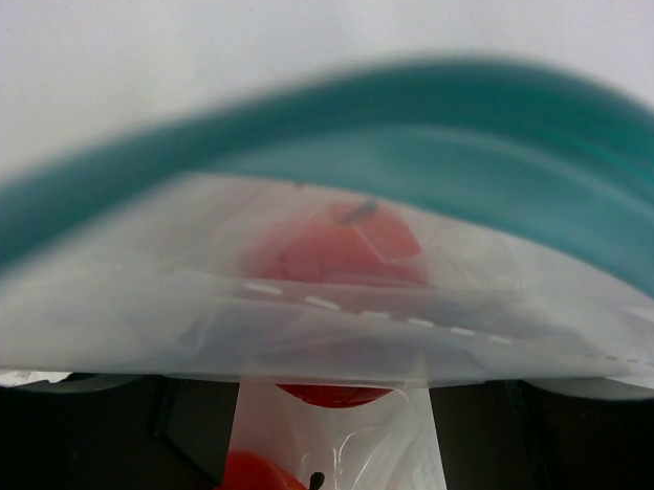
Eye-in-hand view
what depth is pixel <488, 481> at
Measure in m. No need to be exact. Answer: 0.08 m
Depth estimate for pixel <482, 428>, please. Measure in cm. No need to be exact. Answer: 8 cm
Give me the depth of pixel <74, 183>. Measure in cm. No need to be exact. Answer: 15 cm
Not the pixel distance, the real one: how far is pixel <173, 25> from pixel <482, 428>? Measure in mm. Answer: 163 mm
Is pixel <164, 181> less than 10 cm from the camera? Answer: no
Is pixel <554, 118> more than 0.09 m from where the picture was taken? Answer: yes
